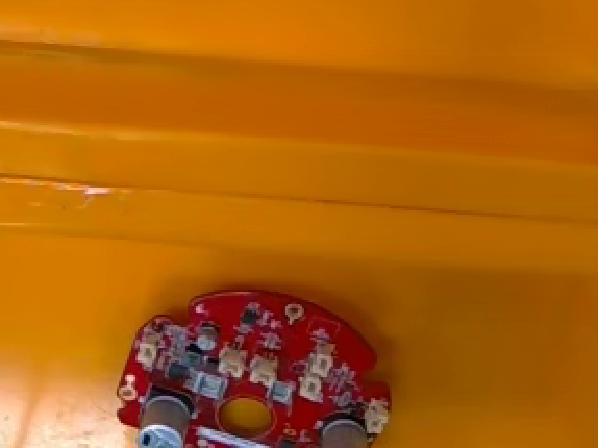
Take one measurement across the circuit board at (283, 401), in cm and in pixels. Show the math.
Physical span ≈ 8.9 cm
Edge pixels: (132, 351), (378, 433)
Apparent span = sqrt((378 - 132)^2 + (433 - 351)^2) = 259 px
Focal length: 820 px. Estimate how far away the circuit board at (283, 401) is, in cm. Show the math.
Distance from the camera = focal length * physical span / apparent span = 820 * 8.9 / 259 = 28.2 cm
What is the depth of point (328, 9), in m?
0.254
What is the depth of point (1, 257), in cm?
27.9
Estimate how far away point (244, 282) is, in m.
0.280
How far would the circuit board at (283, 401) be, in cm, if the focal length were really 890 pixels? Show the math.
Distance from the camera = focal length * physical span / apparent span = 890 * 8.9 / 259 = 30.6 cm
